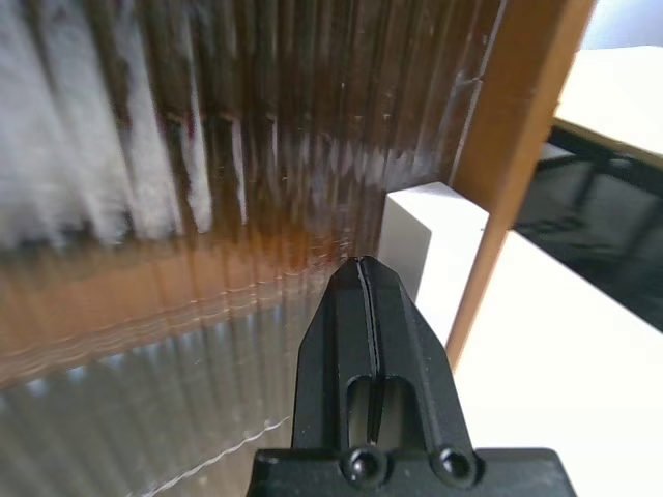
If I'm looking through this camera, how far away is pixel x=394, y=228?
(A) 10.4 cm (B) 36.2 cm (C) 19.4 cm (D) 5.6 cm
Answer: (A)
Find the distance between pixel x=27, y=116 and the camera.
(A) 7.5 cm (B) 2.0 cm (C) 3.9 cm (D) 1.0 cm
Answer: (A)
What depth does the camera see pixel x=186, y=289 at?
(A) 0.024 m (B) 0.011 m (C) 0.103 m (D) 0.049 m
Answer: (C)
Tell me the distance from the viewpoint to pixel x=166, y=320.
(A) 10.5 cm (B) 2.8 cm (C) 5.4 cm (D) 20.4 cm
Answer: (A)
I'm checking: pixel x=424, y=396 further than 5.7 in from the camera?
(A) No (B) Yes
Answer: (A)
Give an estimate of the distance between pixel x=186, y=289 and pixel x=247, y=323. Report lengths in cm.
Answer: 2.5 cm
